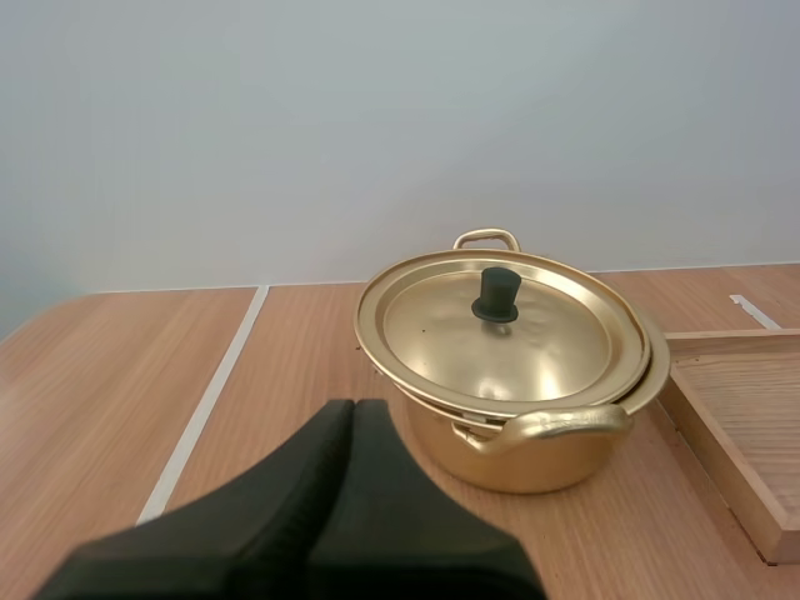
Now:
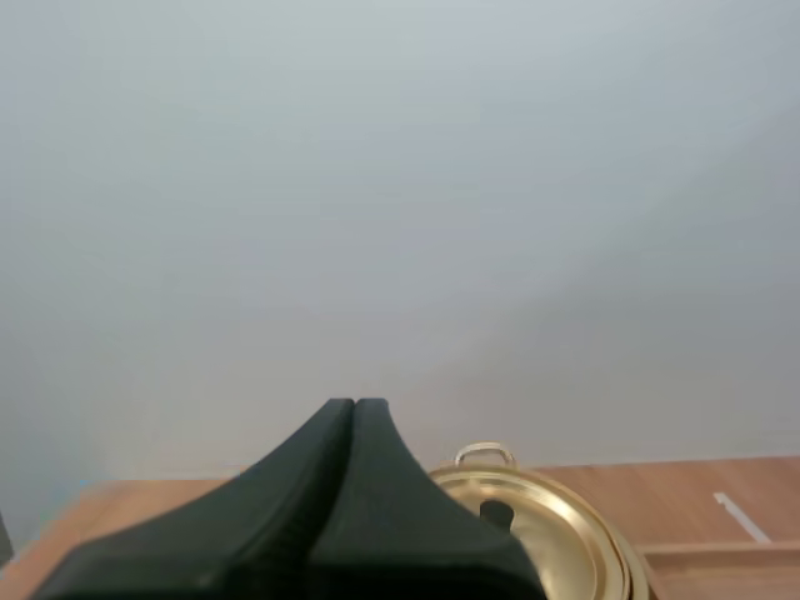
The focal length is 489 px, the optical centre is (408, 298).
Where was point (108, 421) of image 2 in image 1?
[67, 228]
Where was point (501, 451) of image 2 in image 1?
[505, 237]
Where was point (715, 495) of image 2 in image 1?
[731, 297]
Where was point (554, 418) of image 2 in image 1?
[563, 219]
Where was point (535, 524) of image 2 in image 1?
[543, 301]
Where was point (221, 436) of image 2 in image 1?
[196, 243]
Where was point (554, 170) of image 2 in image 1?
out of view
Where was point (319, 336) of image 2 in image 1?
[296, 120]
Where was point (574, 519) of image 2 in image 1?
[587, 298]
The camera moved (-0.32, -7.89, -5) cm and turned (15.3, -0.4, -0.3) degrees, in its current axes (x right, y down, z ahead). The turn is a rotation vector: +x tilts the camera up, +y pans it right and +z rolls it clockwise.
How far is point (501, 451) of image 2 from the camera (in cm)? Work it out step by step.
Match in image 1: (505, 237)
Lens distortion: small
With the camera's turn undone = (505, 237) rotated by (-15.3, 0.4, 0.3) degrees = (509, 369)
Shift in y = 369 - 451 = -82 px
Pixels from centre = 369 - 298 = 71 px
Depth = (focal length · move down - pixels from centre · move ahead) / shift = (489 · (-7.89) - 71 · (-5)) / (-82) = (-3858.21 - (-355)) / (-82) = -3503.21 / (-82) = 42.7 cm
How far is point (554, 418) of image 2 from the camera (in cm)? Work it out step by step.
Match in image 1: (563, 219)
Lens distortion: small
With the camera's turn undone = (563, 219) rotated by (-15.3, 0.4, 0.3) degrees = (566, 351)
Shift in y = 351 - 418 = -67 px
Pixels from centre = 351 - 298 = 53 px
Depth = (focal length · move down - pixels from centre · move ahead) / shift = (489 · (-7.89) - 53 · (-5)) / (-67) = (-3858.21 - (-265)) / (-67) = -3593.21 / (-67) = 53.6 cm
